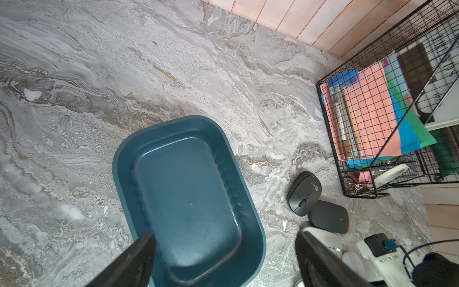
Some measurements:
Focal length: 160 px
What about the box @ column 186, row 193, within 50 centimeters of the jaw tips?
yep
